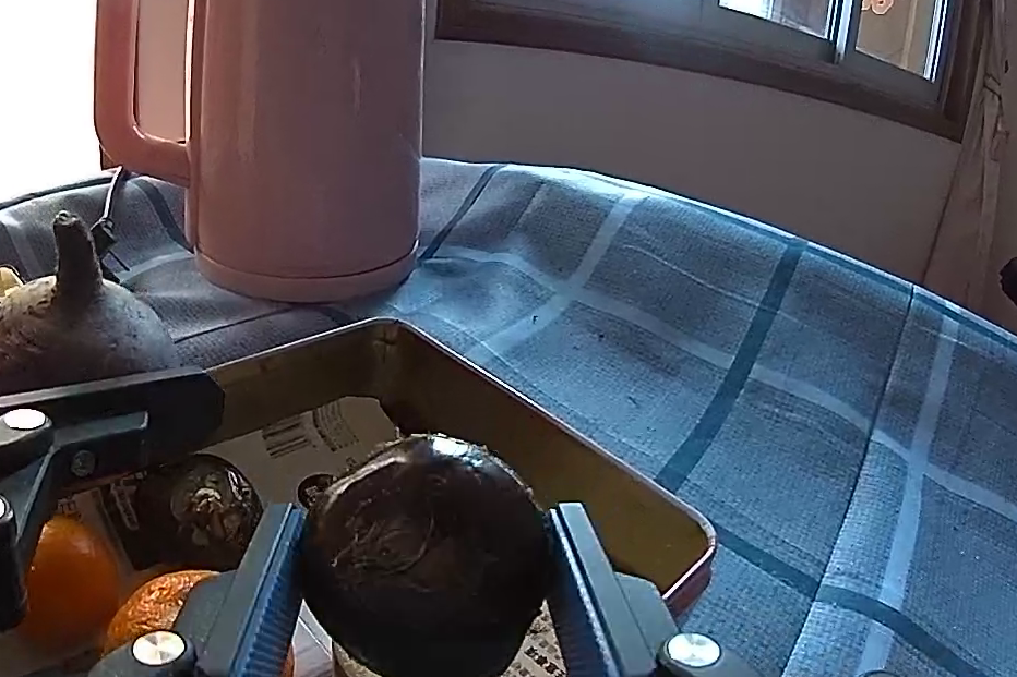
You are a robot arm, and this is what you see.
If rows were numbered upward starting from the bottom edge, which of the pink kettle or the orange @ (74, 577) would be in a higher-numbered row?
Answer: The pink kettle
If the camera image were flipped horizontally, on which side of the dark fruit @ (426, 552) would the orange @ (74, 577) appear, left or right?
Answer: Right
If the image is given a quarter turn counterclockwise, would the orange @ (74, 577) end up below or above the dark fruit @ (426, 552)?
Answer: Below
Zoomed in at the bottom of this image and scrolling up, which of the dark fruit @ (426, 552) or the pink kettle comes into view first?
Answer: The dark fruit
Would it be wrong to call the pink kettle the smaller one compared with the dark fruit @ (426, 552)?
Answer: Yes
Is it a mistake to think the dark fruit @ (426, 552) is larger in real life than the pink kettle?
Answer: Yes
